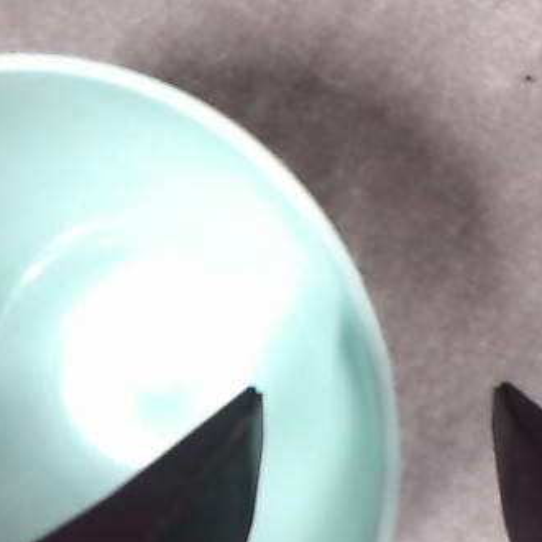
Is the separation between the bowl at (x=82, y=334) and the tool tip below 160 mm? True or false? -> true
